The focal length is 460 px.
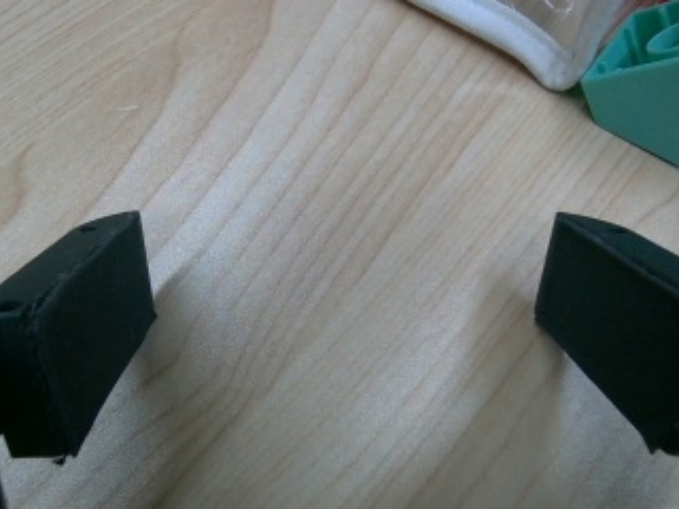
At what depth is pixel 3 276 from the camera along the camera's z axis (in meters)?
0.100

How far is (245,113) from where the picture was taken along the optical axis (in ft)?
0.393

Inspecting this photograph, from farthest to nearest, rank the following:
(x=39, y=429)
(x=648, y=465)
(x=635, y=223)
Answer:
1. (x=635, y=223)
2. (x=648, y=465)
3. (x=39, y=429)

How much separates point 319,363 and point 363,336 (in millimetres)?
11

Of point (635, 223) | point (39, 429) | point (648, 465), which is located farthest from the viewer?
point (635, 223)

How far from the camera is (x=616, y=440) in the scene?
3.76 inches

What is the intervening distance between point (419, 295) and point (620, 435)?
0.160 feet

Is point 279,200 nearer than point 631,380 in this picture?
No

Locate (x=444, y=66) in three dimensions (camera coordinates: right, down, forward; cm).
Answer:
(2.9, -5.2, 13.0)

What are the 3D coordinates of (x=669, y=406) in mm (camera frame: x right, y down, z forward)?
(45, 21, 65)

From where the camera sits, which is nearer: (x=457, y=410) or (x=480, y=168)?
(x=457, y=410)

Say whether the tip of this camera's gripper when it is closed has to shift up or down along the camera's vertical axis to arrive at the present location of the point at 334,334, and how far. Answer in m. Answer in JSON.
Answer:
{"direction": "down", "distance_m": 0.022}

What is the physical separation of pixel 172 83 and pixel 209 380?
0.080 m

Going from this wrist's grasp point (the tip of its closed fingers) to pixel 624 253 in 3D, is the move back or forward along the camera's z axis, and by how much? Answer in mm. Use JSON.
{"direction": "back", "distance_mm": 35}

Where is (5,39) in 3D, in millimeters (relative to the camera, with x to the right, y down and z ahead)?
(-94, -61, 124)

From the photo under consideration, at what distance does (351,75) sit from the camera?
0.127m

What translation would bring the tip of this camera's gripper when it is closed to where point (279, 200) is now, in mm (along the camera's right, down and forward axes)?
(-14, -9, 3)

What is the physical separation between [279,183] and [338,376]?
0.048 meters

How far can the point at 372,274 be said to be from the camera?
0.106 m

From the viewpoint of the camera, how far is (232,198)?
0.111 m

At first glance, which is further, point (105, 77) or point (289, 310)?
point (105, 77)

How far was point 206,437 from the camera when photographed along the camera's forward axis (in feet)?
0.297

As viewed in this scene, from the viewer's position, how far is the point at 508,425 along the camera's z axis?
0.095 metres

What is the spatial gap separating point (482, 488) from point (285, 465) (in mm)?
39

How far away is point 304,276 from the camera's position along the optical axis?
104 millimetres

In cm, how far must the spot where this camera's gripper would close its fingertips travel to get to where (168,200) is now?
4.1

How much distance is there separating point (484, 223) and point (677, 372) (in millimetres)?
55
